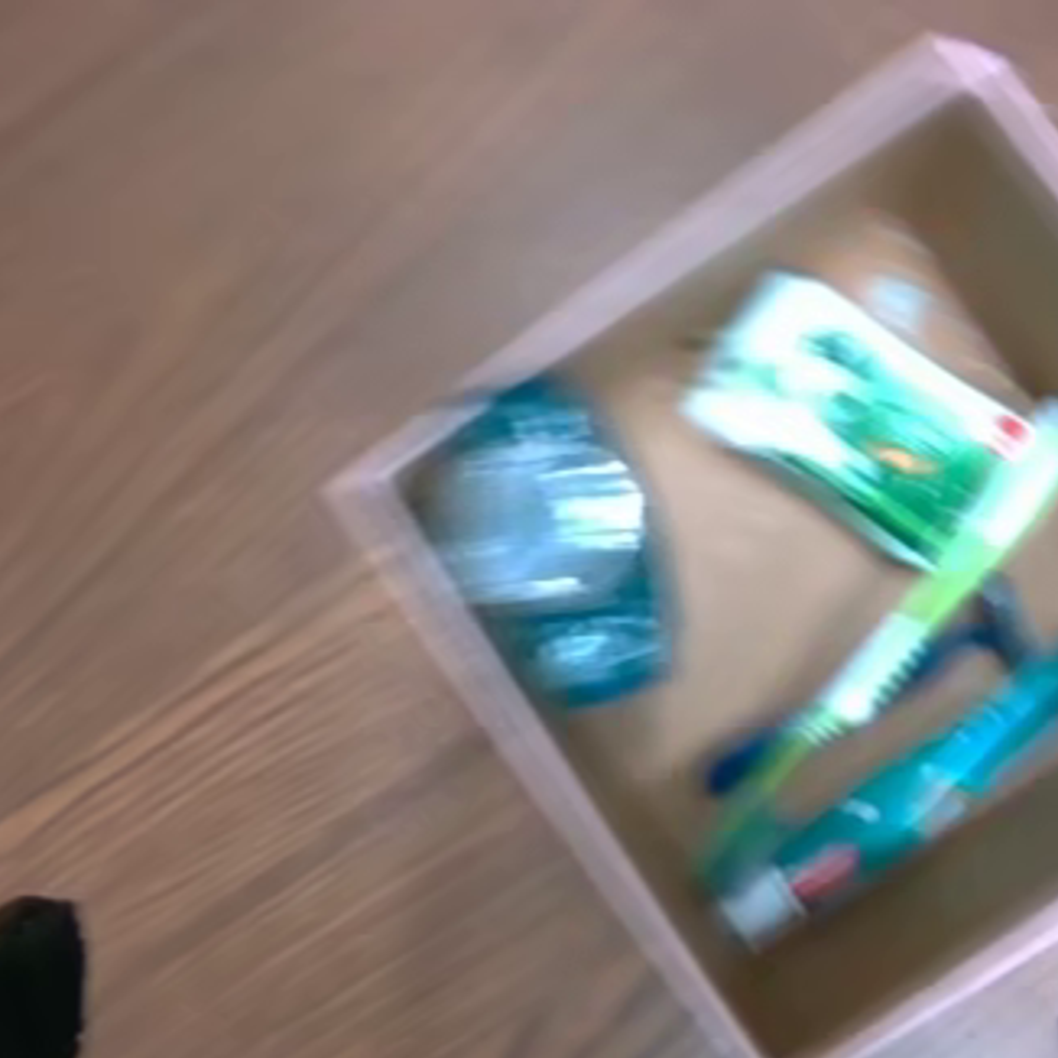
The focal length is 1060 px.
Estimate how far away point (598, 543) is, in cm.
28.4
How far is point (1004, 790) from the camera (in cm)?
34.0
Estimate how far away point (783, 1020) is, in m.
0.284
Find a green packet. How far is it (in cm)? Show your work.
Position in the image: (822, 394)
Edges: (726, 331), (974, 498)
Apparent span = sqrt((974 - 726)^2 + (498 - 331)^2) = 299 px
Real span: about 9.3 cm
Distance = focal length * real span / apparent span = 1060 * 9.3 / 299 = 33.0 cm
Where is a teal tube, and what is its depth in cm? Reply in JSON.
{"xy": [910, 799], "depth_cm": 32.8}
